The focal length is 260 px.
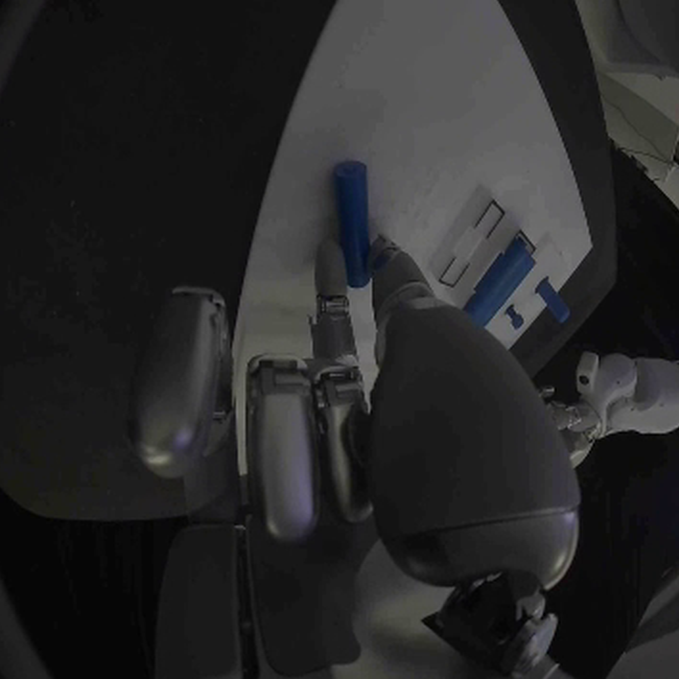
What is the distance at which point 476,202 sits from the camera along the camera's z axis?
0.142 metres

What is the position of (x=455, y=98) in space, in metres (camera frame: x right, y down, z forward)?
(0.053, -0.095, 0.096)

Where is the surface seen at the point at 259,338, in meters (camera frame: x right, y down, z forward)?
(-0.049, 0.000, 0.157)

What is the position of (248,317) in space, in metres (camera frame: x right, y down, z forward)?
(-0.053, -0.010, 0.147)

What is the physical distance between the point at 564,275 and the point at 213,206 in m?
0.390

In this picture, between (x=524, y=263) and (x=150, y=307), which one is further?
(x=524, y=263)

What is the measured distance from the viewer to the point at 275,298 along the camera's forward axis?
14.4 centimetres

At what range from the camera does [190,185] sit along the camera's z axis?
0.308ft

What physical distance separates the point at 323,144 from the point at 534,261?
0.160m

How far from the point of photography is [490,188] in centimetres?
13.8

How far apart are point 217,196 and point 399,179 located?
3.45 inches

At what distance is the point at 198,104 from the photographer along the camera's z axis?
75mm

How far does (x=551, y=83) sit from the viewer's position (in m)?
0.094

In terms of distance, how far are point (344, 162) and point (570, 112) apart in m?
0.176

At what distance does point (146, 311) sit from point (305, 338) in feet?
0.325

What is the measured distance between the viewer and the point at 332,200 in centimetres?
11.8

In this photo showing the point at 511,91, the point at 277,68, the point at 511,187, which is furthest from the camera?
the point at 511,187

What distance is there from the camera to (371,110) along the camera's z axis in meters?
0.094

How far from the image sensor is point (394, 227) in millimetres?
139

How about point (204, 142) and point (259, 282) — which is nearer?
point (204, 142)

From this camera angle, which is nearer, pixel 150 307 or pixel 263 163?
pixel 263 163

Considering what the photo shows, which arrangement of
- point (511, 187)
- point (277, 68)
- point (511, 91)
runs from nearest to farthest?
point (277, 68)
point (511, 91)
point (511, 187)

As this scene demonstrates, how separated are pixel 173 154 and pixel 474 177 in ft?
0.515
